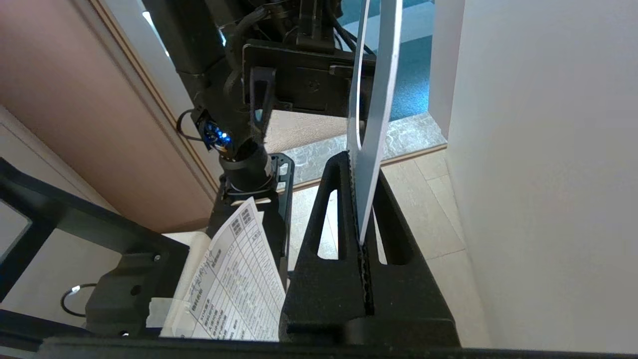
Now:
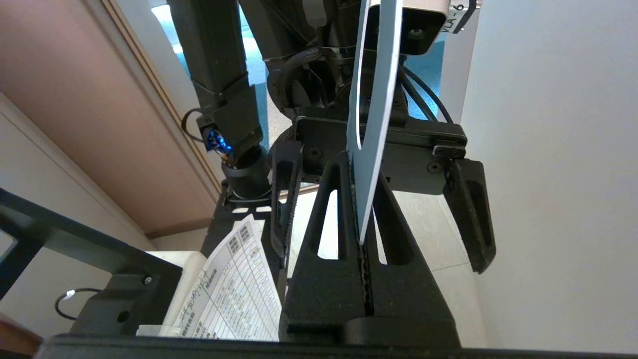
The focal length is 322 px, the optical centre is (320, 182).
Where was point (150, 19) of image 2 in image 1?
[141, 22]
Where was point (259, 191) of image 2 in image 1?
[258, 183]
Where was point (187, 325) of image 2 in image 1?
[196, 301]
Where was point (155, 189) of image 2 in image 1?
[152, 191]
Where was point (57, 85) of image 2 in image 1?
[50, 89]
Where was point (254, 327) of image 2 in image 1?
[259, 309]
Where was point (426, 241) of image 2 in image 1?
[423, 230]
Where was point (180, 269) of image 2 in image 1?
[187, 247]
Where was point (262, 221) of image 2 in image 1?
[261, 212]
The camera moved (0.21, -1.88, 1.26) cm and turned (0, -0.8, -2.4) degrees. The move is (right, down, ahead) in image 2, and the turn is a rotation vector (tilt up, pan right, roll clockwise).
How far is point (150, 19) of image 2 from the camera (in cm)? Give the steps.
Match in image 1: (141, 22)
Lens distortion: small
Without the rotation = (141, 22) rotated by (0, 0.8, 2.4) degrees = (154, 16)
Shift in x = 154 - 150 = 4 px, too small to triangulate
Estimated depth ≈ 81.9 cm
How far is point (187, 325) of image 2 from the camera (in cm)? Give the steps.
Match in image 1: (196, 301)
Lens distortion: small
Without the rotation = (196, 301) rotated by (0, 0.8, 2.4) degrees = (196, 295)
Shift in y = 295 - 325 = -30 px
Pixels from centre = 295 - 182 = 113 px
Depth = (focal length × move down - pixels from centre × move ahead) / shift = (322 × (-1.88) - 113 × 1.26) / (-30) = (-605.36 - 142.38) / (-30) = -747.74 / (-30) = 24.9 cm
